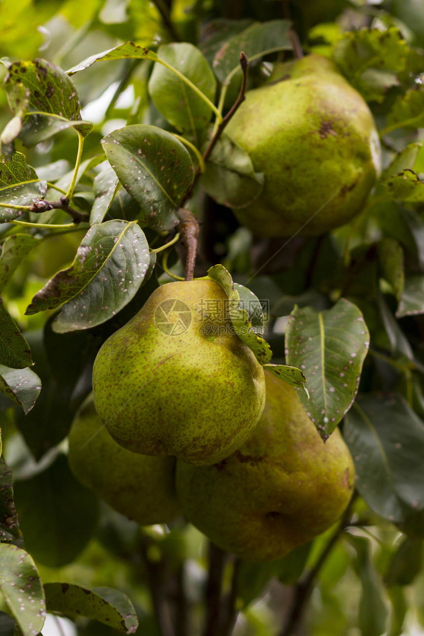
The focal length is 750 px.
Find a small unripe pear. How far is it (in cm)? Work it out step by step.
Pixel: (179, 377)
Endpoints: (177, 282), (182, 458)
Span in pixels = sqrt((182 - 177)^2 + (458 - 282)^2) = 176 px
Physical span: about 6.6 cm
Distance = focal length * physical span / span in pixels = 750 * 6.6 / 176 = 28.1 cm
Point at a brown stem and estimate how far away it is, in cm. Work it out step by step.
Pixel: (224, 123)
Endpoints: (183, 204), (246, 56)
Span in pixels = sqrt((246 - 183)^2 + (204 - 56)^2) = 161 px
Physical span: about 7.0 cm
Distance = focal length * physical span / span in pixels = 750 * 7.0 / 161 = 32.6 cm
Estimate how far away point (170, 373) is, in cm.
27.6
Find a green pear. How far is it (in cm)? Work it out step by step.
Pixel: (270, 484)
Endpoints: (204, 533), (338, 432)
Span in pixels = sqrt((338 - 204)^2 + (533 - 432)^2) = 168 px
Physical span: about 7.6 cm
Distance = focal length * physical span / span in pixels = 750 * 7.6 / 168 = 33.9 cm
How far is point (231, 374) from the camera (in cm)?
28.2
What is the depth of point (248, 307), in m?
0.278
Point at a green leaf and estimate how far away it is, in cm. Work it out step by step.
Pixel: (327, 359)
Endpoints: (327, 309), (329, 434)
Span in pixels = sqrt((329 - 327)^2 + (434 - 309)^2) = 125 px
Physical span: about 5.5 cm
Distance = focal length * physical span / span in pixels = 750 * 5.5 / 125 = 33.0 cm
